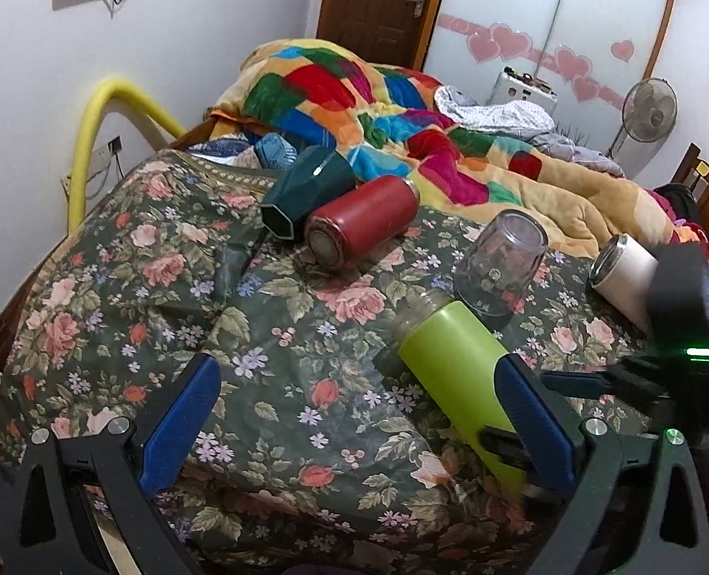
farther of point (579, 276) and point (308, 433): point (579, 276)
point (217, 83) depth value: 142 cm
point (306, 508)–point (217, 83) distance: 190 cm
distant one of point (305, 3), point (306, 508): point (305, 3)
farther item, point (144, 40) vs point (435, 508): point (144, 40)
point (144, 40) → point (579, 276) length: 150 cm
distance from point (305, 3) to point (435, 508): 295 cm
